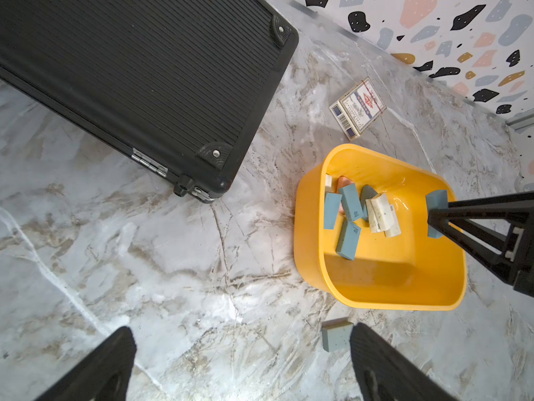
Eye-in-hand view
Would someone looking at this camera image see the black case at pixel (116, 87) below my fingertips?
no
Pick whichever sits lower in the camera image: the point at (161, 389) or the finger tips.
the point at (161, 389)
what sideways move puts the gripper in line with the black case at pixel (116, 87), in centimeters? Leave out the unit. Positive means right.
-9.7
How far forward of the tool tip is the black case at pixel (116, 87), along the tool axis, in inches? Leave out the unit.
5.2
